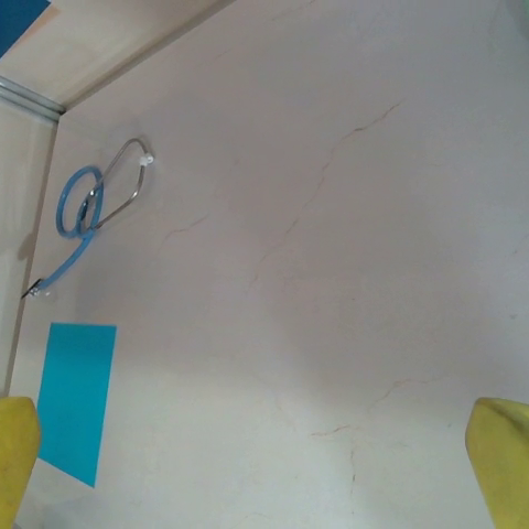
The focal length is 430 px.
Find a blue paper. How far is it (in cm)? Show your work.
Location: (71, 407)
Endpoints: (62, 471), (82, 326)
Apparent span = sqrt((82 - 62)**2 + (471 - 326)**2) = 146 px
Actual span ~ 19.6 cm
Depth = focal length * actual span / apparent span = 430 * 19.6 / 146 = 57.7 cm
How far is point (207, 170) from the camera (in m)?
0.496
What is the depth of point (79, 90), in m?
0.819
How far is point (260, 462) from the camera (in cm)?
36.9
